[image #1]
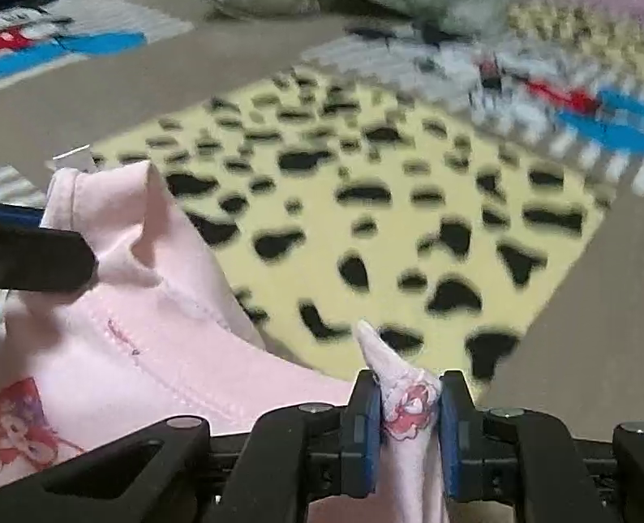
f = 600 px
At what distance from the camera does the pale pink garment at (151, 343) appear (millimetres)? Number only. 147
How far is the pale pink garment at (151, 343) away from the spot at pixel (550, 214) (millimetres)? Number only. 276
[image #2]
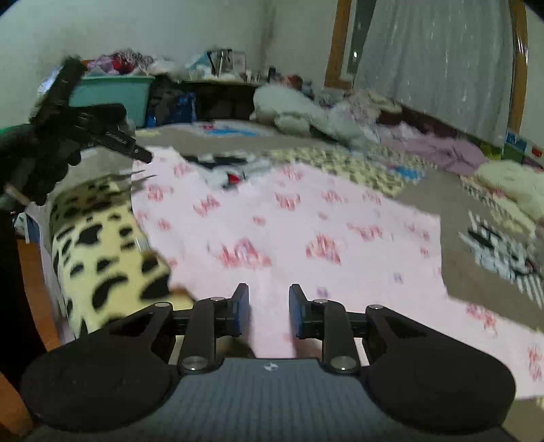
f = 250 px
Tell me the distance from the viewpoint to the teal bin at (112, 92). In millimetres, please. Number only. 958
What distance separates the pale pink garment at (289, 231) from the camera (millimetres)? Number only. 263
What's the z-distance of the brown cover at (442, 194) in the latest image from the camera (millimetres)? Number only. 553
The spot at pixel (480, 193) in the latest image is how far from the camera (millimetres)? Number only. 739
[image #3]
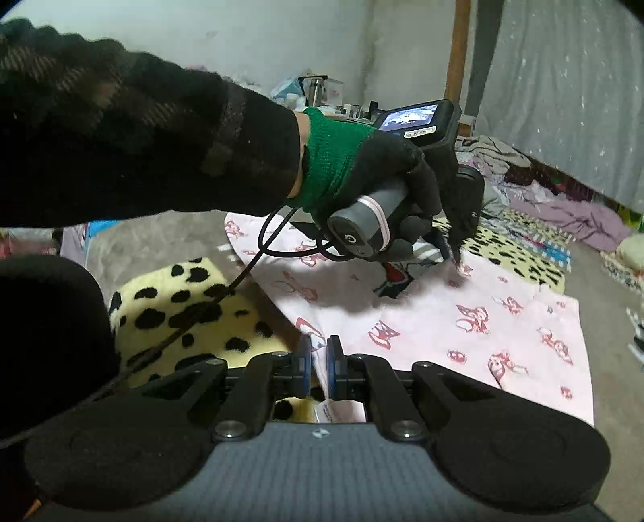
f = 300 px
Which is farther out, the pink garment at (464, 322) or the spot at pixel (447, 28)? spot at pixel (447, 28)
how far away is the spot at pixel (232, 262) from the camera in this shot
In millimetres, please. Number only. 288
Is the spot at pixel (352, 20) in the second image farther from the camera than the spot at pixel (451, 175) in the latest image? yes
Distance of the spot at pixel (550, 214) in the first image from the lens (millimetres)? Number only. 348
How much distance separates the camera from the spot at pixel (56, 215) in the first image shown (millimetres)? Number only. 146
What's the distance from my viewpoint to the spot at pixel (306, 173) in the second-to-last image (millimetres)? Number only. 444
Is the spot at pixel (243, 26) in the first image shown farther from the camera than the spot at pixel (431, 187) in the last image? yes
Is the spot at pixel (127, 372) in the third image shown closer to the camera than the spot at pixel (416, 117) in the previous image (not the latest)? yes
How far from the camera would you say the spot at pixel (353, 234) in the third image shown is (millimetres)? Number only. 197
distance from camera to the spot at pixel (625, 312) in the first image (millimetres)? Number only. 279
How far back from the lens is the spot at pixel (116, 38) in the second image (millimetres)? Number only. 1067
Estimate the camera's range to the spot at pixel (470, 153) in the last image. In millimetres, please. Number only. 1280
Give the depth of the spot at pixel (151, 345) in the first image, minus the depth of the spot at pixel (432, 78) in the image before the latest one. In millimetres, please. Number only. -1019
